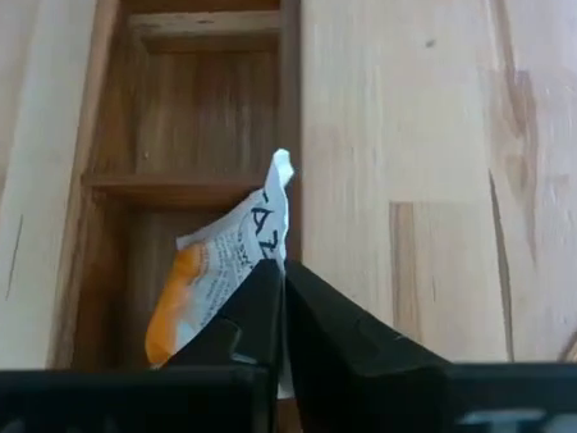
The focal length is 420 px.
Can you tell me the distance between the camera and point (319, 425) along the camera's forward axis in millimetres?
76

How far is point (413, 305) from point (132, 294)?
118 millimetres

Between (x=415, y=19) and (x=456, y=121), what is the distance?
5.6 centimetres

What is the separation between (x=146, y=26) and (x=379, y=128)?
0.11 meters

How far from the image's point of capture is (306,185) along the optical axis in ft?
0.61

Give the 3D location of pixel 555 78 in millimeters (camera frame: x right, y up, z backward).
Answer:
(121, 62, -199)

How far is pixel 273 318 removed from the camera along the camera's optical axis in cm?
7.3

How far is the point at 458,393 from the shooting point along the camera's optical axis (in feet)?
0.12

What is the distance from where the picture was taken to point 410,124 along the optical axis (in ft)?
0.64

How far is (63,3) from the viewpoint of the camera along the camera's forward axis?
20.8 centimetres

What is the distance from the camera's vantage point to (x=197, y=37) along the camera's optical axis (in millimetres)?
182

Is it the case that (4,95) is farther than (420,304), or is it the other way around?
(4,95)

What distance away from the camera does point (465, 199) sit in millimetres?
186

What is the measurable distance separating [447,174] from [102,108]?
0.474 feet

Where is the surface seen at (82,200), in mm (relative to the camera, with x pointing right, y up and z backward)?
(-70, 5, -136)

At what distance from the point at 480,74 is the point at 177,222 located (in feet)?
0.51

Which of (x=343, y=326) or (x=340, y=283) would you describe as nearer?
(x=343, y=326)

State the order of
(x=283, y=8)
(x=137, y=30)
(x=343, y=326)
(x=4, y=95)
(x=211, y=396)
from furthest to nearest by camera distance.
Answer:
1. (x=4, y=95)
2. (x=137, y=30)
3. (x=283, y=8)
4. (x=343, y=326)
5. (x=211, y=396)

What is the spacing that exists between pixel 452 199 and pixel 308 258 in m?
0.07

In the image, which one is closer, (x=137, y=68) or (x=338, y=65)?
(x=137, y=68)

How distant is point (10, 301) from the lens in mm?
172

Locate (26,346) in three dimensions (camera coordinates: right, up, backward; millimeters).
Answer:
(-112, -56, -168)

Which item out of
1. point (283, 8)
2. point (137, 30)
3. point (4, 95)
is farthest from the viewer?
point (4, 95)
